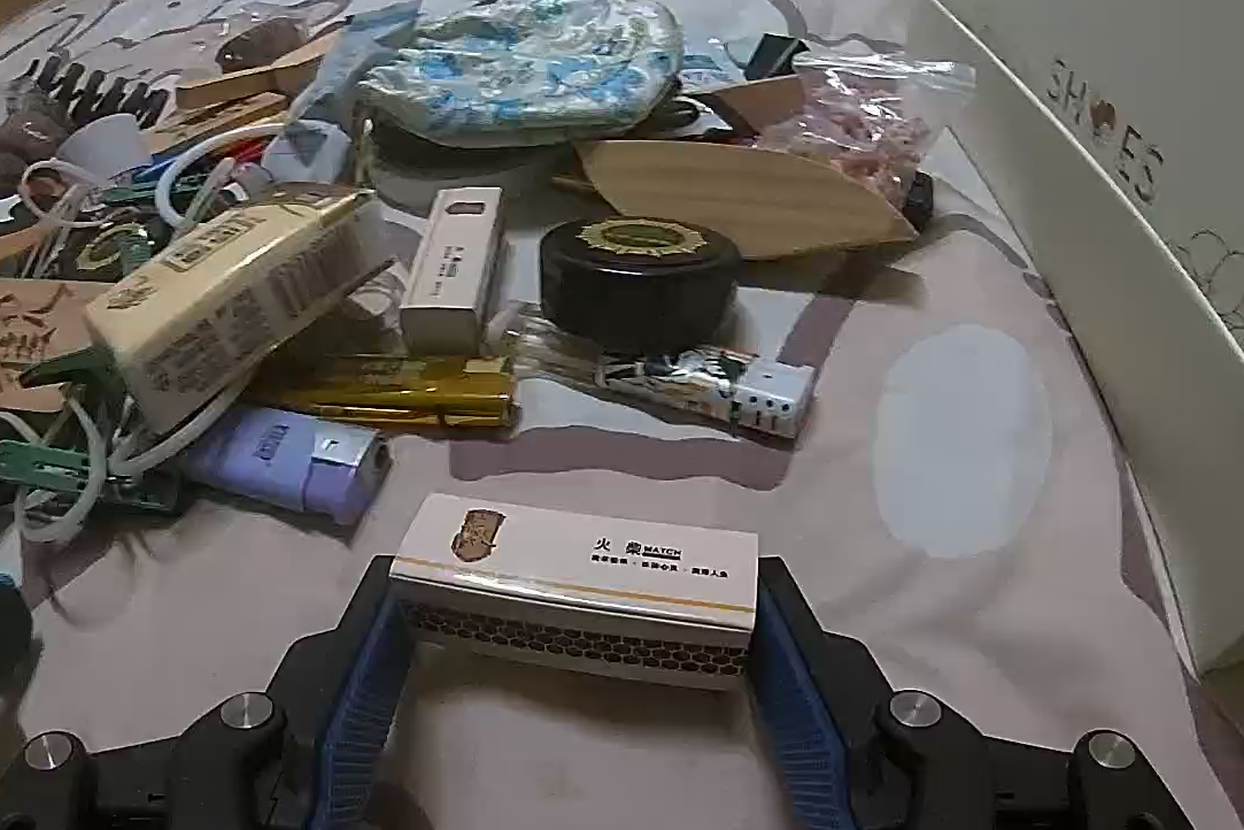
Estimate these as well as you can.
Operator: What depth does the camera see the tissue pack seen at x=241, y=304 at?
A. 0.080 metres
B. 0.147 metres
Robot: B.
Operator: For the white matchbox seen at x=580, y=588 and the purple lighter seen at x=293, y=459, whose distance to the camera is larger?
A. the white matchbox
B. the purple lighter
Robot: B.
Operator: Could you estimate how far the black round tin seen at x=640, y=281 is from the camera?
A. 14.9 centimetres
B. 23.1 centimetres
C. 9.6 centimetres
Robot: A.
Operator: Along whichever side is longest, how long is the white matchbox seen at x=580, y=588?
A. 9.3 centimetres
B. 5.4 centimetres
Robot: B.
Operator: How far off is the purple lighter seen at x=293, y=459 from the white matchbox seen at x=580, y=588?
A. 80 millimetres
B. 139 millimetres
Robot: A.
